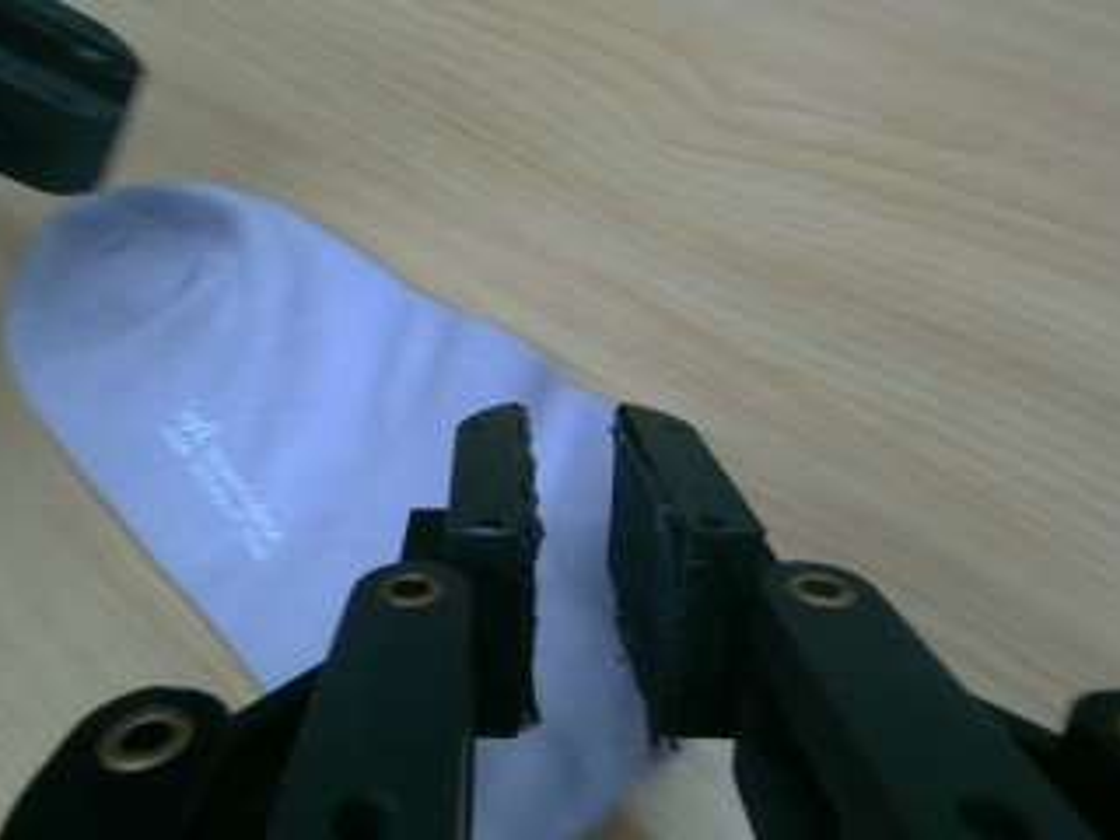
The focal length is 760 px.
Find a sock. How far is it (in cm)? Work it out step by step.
Location: (253, 379)
Opposite edges: (235, 650), (468, 318)
Apparent size = √((468 − 235)² + (650 − 318)²) = 406 px
Actual size ≈ 8.7 cm
Depth = focal length × actual size / apparent size = 760 × 8.7 / 406 = 16.3 cm
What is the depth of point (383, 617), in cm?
6.6
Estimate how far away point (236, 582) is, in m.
0.154
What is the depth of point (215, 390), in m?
0.178
